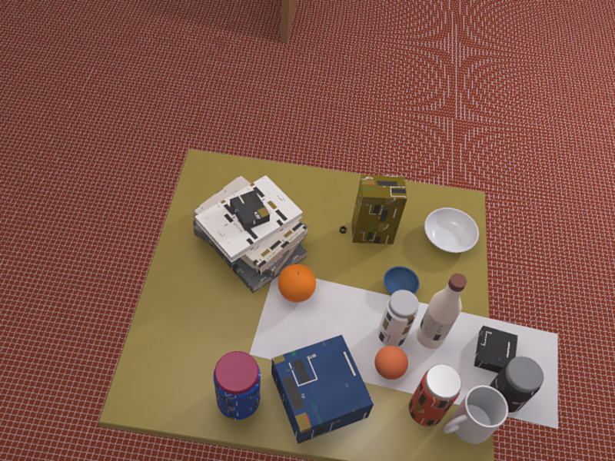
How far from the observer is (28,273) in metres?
2.087

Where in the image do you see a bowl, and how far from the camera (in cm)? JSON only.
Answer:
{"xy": [400, 280], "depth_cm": 141.6}

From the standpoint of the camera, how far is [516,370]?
3.886 feet

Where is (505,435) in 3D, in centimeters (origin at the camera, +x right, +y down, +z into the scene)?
(58.5, 60.6, 187.9)

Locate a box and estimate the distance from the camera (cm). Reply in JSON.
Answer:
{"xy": [249, 210], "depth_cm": 134.7}

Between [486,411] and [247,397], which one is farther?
[486,411]

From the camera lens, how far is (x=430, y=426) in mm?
1226

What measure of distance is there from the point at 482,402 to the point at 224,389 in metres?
0.504

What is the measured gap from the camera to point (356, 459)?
119.0cm

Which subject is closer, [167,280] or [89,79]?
[167,280]

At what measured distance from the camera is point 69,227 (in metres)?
2.200

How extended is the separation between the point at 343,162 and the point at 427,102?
51.3 cm

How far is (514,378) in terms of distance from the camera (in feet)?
3.855

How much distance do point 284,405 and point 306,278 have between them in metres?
0.261

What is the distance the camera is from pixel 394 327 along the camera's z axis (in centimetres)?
125.2

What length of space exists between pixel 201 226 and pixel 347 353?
0.415 m

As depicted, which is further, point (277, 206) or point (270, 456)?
point (270, 456)

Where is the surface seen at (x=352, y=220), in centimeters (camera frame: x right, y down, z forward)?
(10.5, -2.4, 148.8)

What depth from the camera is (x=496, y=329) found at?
4.363 feet
